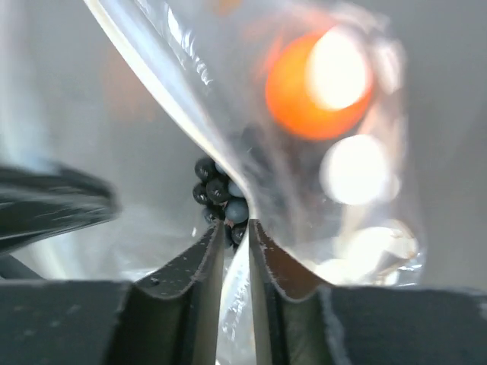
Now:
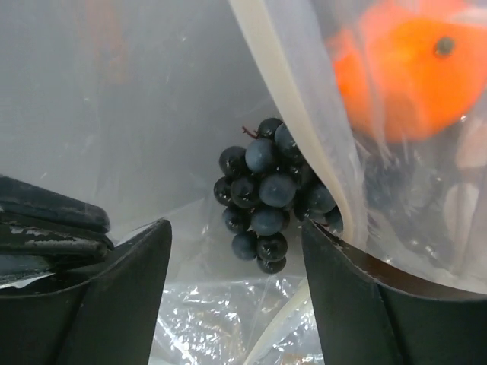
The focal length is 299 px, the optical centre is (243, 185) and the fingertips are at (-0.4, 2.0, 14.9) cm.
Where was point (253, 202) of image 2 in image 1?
[224, 196]
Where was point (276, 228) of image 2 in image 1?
[245, 215]
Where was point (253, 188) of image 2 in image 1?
[223, 185]
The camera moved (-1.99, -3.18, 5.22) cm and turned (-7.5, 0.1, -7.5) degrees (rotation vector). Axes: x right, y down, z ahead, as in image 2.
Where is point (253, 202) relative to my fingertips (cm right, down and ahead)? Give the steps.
Match in image 1: (224, 196)
Lens distortion: small
With the camera's turn undone = (224, 196) rotated by (7.5, -0.1, 7.5) degrees = (225, 154)
Shift in y = 154 - 202 = -48 px
Pixels from centre = 154 - 185 = -31 px
Depth = (focal length * move down - pixels from centre * move ahead) / shift = (299 * (-3.18) - (-31) * 5.22) / (-48) = (-950.82 - (-161.82)) / (-48) = -789 / (-48) = 16.4 cm
Right of the camera = (x - centre x) * depth / focal length = (253 - 243) * 16.4 / 299 = 0.5 cm
Down from the camera = (y - centre y) * depth / focal length = (202 - 185) * 16.4 / 299 = 0.9 cm
From the fingertips = (right, down, depth) - fingertips = (0.5, 0.9, 16.4) - (-0.4, 2.0, 14.9) = (0.9, -1.1, 1.5) cm
Between the fingers? no
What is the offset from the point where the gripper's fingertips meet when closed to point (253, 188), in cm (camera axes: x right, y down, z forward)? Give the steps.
Match in image 1: (223, 185)
Lens distortion: small
With the camera's turn undone = (223, 185) rotated by (7.5, -0.1, 7.5) degrees = (225, 143)
Shift in y = 143 - 188 = -45 px
Pixels from centre = 143 - 185 = -42 px
Depth = (focal length * move down - pixels from centre * move ahead) / shift = (299 * (-3.18) - (-42) * 5.22) / (-45) = (-950.82 - (-219.24)) / (-45) = -731.58 / (-45) = 16.3 cm
Right of the camera = (x - centre x) * depth / focal length = (253 - 243) * 16.3 / 299 = 0.5 cm
Down from the camera = (y - centre y) * depth / focal length = (188 - 185) * 16.3 / 299 = 0.2 cm
From the fingertips = (right, down, depth) - fingertips = (0.5, 0.2, 16.3) - (-0.4, 2.0, 14.9) = (0.9, -1.8, 1.4) cm
Between the fingers? no
